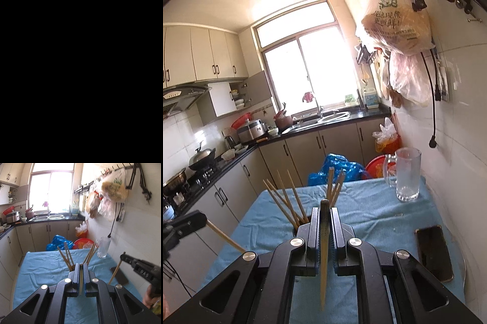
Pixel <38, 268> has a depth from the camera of 429 mm.
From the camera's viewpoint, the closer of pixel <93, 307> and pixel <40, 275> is pixel <93, 307>.
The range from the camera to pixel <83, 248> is 1033 mm.
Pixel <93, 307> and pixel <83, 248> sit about 812 mm from each other.
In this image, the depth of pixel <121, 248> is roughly 645 mm.
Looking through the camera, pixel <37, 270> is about 409 mm away.
